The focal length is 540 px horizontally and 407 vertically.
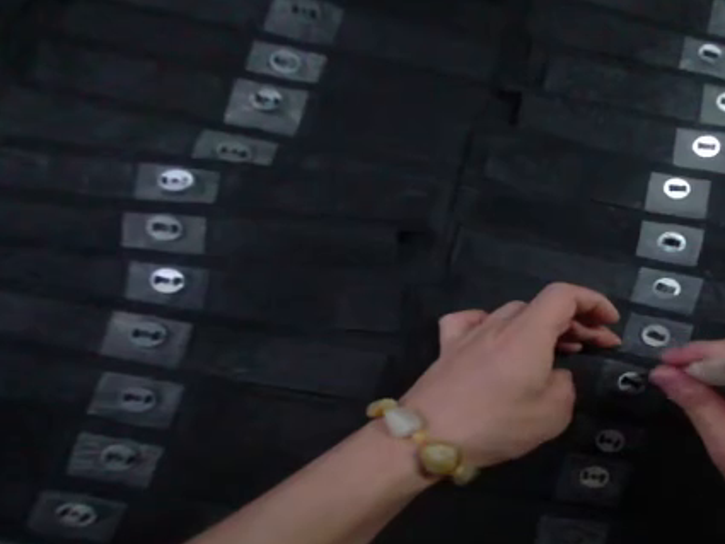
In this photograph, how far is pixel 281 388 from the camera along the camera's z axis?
1.017 ft

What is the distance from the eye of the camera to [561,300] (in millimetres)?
249

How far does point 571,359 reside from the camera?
0.29 meters

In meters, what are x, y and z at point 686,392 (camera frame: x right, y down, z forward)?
(0.148, 0.073, 0.215)

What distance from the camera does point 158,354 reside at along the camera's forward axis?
327 millimetres

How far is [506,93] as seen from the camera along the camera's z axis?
0.35 meters

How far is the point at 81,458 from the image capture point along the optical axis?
0.31m

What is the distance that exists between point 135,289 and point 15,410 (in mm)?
97

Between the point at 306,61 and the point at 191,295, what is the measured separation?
0.640 ft

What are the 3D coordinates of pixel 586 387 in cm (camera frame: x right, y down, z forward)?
(12.3, 8.5, 27.7)

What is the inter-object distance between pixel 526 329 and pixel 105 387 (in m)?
0.22

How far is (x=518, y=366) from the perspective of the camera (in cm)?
22.7

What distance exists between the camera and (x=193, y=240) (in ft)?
1.14

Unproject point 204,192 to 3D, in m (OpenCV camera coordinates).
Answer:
(-0.079, -0.055, 0.356)

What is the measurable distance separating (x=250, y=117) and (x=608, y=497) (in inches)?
13.91

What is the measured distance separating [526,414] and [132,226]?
0.825ft

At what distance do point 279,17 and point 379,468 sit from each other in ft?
1.14

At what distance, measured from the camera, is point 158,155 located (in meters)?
0.37
